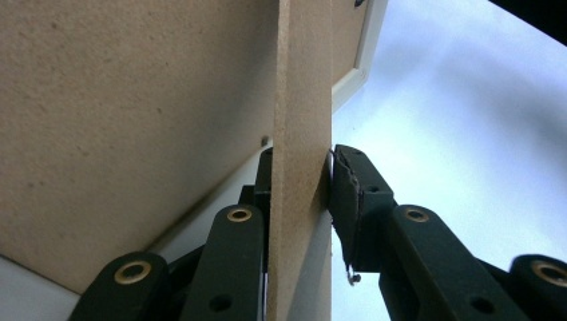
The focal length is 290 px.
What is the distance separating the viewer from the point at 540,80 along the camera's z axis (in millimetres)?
309

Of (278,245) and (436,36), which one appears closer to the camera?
(278,245)

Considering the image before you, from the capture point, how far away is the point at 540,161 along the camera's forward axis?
24.9cm

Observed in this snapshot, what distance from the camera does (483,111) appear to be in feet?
0.865

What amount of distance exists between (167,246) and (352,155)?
0.374 ft

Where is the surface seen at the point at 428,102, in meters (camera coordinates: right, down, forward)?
(0.127, -0.051, 0.253)

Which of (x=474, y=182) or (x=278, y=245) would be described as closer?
(x=278, y=245)

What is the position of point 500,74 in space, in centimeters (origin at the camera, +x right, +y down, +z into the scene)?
(22.5, -9.0, 29.8)

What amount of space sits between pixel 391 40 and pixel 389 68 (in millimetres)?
42

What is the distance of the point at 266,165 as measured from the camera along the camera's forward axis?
94mm

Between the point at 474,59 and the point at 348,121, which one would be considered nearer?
the point at 348,121

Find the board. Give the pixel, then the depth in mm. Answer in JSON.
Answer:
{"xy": [302, 134], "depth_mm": 83}

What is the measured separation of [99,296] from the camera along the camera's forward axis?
2.04 inches

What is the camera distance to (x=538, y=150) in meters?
0.255

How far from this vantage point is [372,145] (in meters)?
0.216

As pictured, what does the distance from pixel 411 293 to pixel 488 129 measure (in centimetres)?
25.3

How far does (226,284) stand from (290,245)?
0.022 metres

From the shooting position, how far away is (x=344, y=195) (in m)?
0.086
